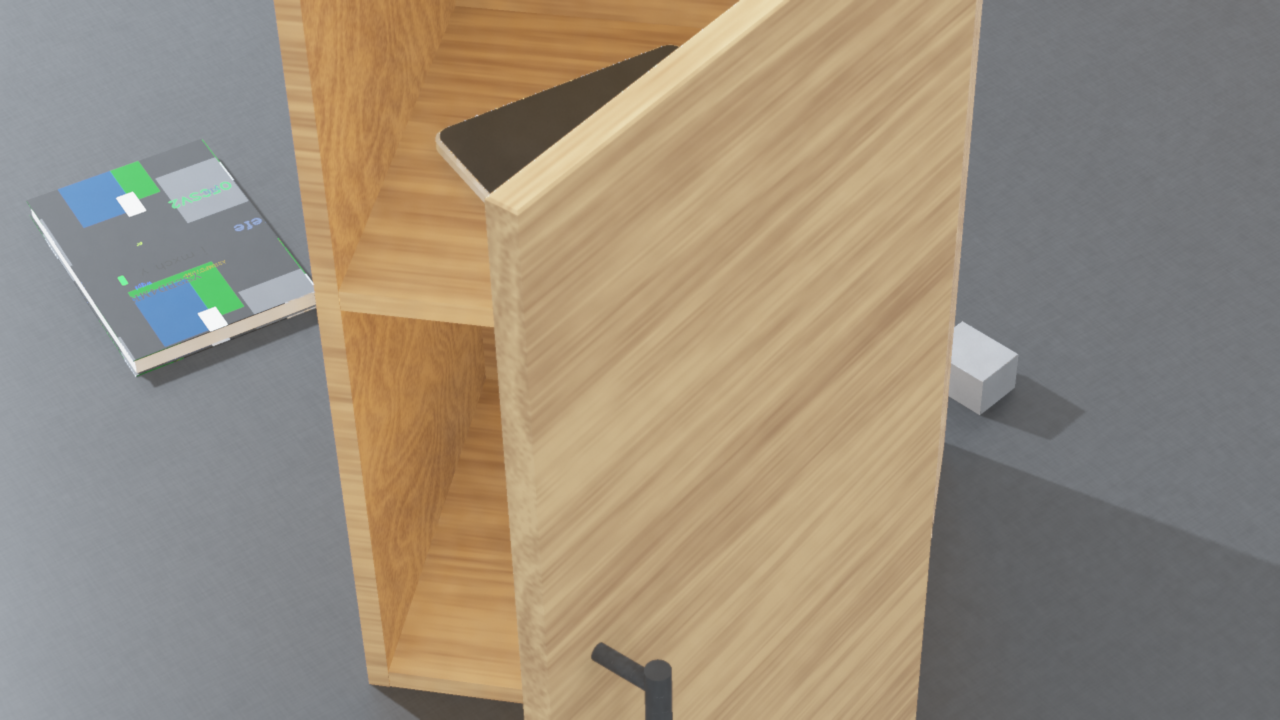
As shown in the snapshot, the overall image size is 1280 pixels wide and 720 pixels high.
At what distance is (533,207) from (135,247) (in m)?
0.891

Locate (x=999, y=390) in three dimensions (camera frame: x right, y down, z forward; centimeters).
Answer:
(21.9, 1.9, 155.2)

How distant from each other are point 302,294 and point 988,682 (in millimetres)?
513

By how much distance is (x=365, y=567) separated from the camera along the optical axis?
1336mm

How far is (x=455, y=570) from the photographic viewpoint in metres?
1.447

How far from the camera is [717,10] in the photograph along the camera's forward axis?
4.424 feet

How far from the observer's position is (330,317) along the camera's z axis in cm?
121.8

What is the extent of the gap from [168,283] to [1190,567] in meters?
0.662

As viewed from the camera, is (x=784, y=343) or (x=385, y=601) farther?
(x=385, y=601)

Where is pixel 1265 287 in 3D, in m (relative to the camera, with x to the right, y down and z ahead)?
(0.400, -0.046, 1.630)

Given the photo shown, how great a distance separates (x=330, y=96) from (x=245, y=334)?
483mm

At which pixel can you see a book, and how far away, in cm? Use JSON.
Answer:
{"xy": [171, 256], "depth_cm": 165.2}

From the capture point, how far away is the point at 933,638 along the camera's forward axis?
4.653 ft

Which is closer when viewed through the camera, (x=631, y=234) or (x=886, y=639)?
(x=631, y=234)

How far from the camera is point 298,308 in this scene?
5.343ft

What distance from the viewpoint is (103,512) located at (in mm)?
1502

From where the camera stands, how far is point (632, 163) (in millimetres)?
857

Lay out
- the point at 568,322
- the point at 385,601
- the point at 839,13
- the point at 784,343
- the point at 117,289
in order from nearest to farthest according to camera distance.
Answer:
the point at 568,322
the point at 839,13
the point at 784,343
the point at 385,601
the point at 117,289
